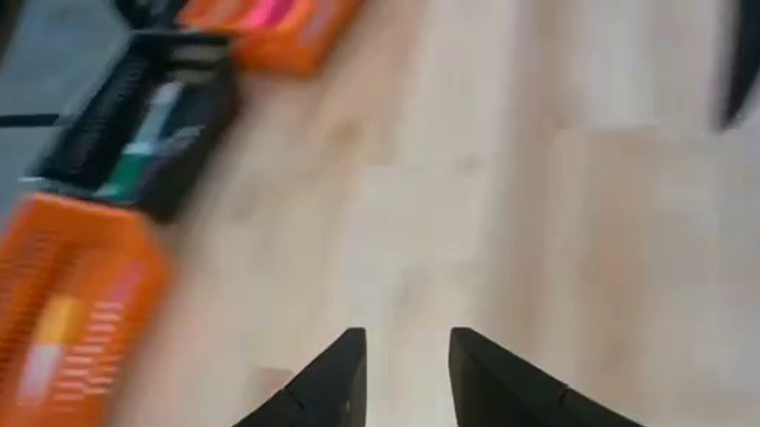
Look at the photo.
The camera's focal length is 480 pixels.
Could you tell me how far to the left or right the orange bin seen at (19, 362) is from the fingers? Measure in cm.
25.7 cm to the left
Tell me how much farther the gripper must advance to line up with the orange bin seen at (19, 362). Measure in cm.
about 19.4 cm
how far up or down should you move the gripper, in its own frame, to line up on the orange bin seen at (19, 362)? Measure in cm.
12.1 cm down
